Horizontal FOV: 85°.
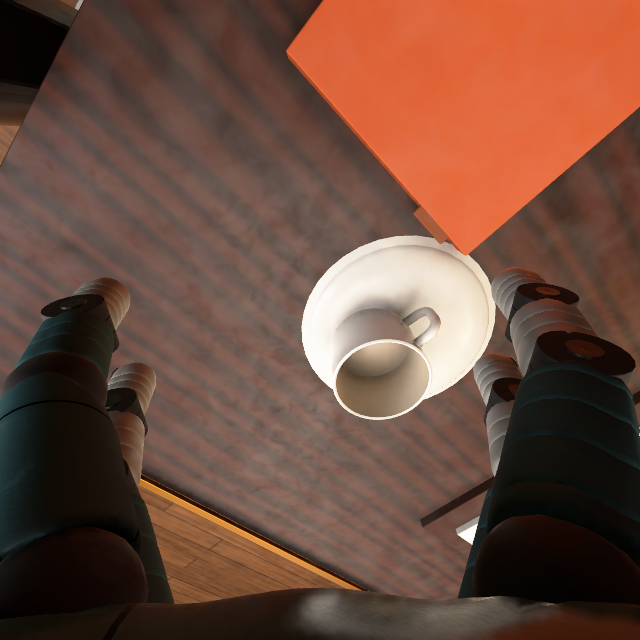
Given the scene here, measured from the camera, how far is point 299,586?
221.5cm

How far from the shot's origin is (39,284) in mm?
426

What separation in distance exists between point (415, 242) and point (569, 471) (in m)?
0.387

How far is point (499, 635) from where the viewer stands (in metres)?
0.030

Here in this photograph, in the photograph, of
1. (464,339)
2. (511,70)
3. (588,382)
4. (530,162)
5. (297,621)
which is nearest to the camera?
(297,621)

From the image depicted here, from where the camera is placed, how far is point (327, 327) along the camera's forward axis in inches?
17.65

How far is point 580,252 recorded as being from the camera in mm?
422

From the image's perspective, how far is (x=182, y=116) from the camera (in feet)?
1.138

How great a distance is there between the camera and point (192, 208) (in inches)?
15.28

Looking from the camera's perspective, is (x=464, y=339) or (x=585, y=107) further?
(x=464, y=339)

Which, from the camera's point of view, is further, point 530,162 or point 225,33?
point 530,162

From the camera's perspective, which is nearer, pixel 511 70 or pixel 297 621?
pixel 297 621

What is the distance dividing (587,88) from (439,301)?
0.241m

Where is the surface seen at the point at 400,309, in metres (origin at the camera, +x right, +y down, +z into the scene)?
(0.101, -0.013, 0.432)

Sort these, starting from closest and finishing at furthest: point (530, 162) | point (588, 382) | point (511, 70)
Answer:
point (588, 382) < point (511, 70) < point (530, 162)

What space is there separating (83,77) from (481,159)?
1.291ft

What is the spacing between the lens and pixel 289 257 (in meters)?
0.417

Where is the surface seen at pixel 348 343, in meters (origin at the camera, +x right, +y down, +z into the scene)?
(0.031, 0.026, 0.378)

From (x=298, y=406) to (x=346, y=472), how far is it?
0.168 metres

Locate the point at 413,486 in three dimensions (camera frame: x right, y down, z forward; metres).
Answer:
(0.166, 0.296, 0.616)

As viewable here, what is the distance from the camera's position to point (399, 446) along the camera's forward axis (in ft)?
1.867

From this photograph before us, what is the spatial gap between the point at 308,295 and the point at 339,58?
0.243m

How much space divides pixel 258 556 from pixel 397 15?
2454mm
